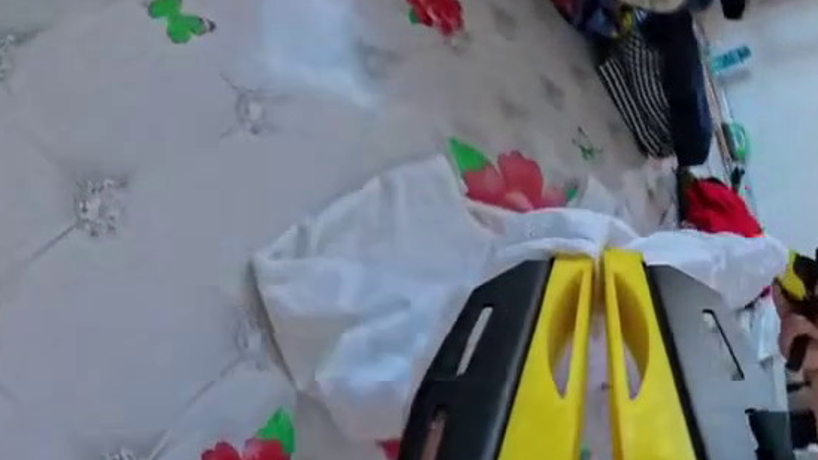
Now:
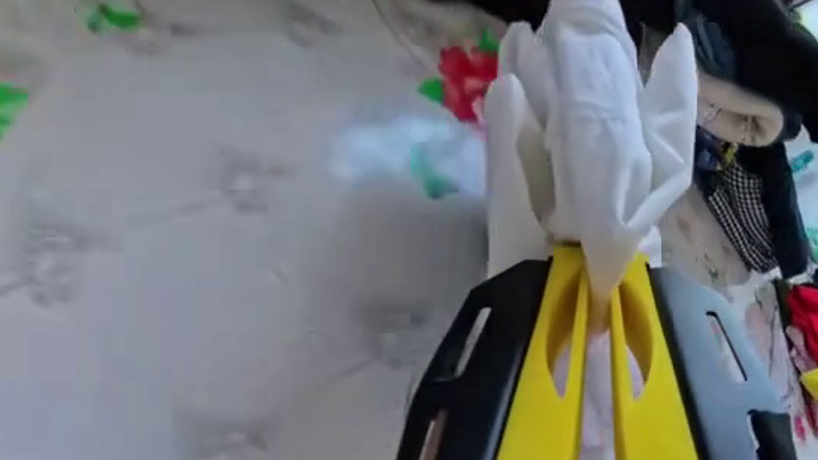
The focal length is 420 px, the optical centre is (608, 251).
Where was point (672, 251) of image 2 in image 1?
[526, 118]
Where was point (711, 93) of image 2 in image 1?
out of view
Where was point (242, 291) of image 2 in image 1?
out of view
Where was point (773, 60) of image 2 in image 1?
out of view
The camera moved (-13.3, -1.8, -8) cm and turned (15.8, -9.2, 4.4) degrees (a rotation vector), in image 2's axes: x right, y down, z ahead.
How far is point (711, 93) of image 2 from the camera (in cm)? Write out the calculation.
Same point in image 1: out of view, so can't triangulate
Depth ≈ 72.0 cm
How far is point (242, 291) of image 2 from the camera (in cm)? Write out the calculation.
Same point in image 1: out of view, so can't triangulate
Depth ≈ 18.3 cm
